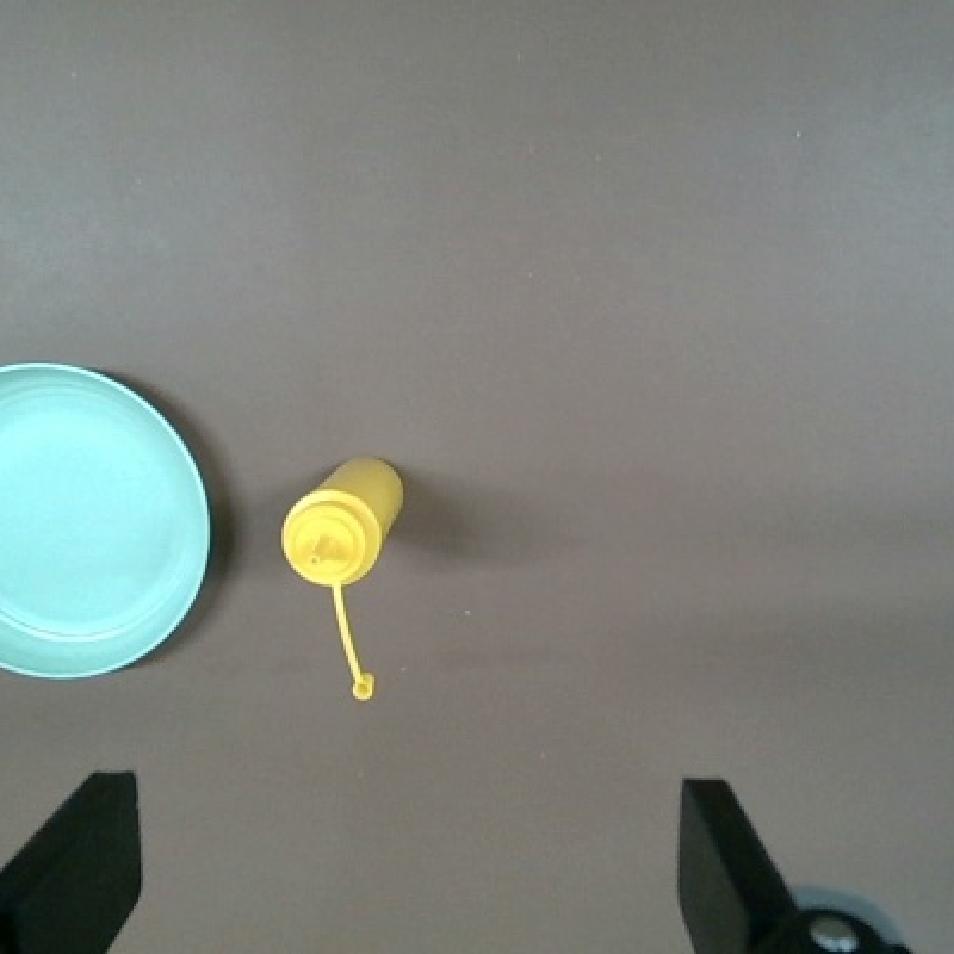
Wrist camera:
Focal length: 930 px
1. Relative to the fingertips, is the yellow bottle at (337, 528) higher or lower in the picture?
Higher.
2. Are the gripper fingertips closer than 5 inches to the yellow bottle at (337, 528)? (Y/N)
N.
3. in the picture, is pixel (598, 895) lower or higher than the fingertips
Lower.
